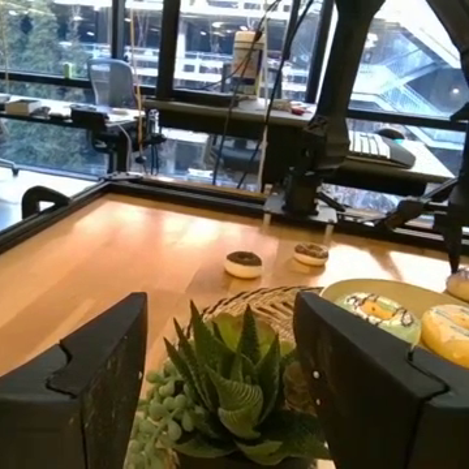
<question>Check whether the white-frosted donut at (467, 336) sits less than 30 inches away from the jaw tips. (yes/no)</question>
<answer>yes</answer>
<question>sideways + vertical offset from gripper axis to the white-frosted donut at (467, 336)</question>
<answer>right: 9.8 inches; down: 6.4 inches</answer>
